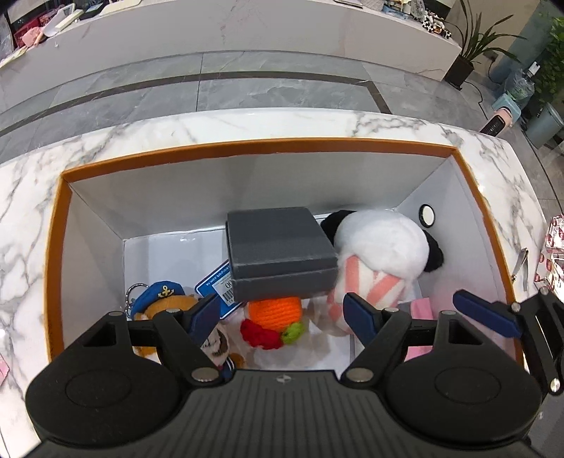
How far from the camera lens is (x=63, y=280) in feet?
0.353

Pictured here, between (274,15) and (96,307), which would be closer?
(96,307)

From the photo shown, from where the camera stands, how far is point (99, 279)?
152 millimetres

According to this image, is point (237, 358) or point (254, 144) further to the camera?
point (237, 358)

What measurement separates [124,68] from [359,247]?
131.4 centimetres

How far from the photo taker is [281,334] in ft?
0.598

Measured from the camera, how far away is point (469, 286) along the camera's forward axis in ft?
0.570

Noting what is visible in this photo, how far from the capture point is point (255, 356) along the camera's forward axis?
0.193 m

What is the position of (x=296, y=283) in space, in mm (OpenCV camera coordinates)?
(9, 30, 170)

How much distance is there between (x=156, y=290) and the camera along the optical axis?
16.4 centimetres

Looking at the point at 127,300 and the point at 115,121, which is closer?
the point at 127,300

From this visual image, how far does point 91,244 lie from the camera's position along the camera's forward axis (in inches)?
5.82

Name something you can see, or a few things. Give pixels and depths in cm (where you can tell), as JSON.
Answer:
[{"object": "panda plush", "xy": [381, 246], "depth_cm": 17.8}, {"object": "orange-rimmed white box", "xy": [246, 144], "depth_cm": 13.6}, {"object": "grey box", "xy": [278, 246], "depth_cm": 17.2}, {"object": "patterned packet", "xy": [553, 246]}, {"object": "orange knitted toy", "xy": [275, 310], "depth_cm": 17.6}, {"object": "blue tag card", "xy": [219, 285], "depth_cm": 21.1}]

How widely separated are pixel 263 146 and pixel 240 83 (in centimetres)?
94.5

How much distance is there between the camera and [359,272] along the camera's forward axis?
177mm

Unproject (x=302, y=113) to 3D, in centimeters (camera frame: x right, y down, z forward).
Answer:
(2.5, -15.4, 30.3)

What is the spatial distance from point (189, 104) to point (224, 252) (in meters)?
0.825

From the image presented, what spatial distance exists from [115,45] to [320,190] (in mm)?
1255
